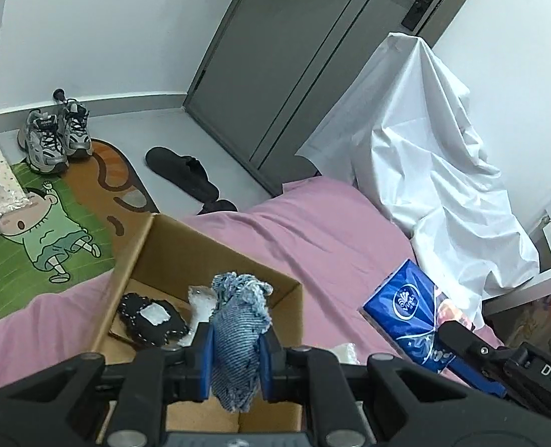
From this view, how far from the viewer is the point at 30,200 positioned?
0.800 metres

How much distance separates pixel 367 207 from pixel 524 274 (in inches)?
15.74

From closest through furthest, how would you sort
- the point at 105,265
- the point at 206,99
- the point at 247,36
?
the point at 105,265, the point at 247,36, the point at 206,99

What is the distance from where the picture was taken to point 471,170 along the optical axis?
83.9 centimetres

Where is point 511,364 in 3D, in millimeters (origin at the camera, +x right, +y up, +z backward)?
(116, -65, -144)

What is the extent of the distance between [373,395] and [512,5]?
1.174m

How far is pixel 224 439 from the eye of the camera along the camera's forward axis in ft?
0.189

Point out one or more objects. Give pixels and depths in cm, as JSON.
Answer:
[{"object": "box", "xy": [211, 254], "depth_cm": 30.6}, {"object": "denim scrap", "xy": [238, 338], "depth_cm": 13.0}, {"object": "pink bed", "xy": [315, 229], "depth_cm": 54.5}, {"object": "dark pouch", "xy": [151, 321], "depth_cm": 28.5}]

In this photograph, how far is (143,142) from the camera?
122.6cm

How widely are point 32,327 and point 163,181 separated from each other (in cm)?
91.9

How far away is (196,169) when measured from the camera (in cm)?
117.3

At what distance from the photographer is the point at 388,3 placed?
98.0 cm

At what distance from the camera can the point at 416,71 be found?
697 millimetres

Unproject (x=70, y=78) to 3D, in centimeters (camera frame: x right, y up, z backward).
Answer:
(-64.6, 48.2, -100.7)

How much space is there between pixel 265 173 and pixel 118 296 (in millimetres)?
1213

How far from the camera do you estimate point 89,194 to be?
928mm

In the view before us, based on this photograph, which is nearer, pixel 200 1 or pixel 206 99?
pixel 200 1

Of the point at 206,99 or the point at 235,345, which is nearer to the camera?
the point at 235,345
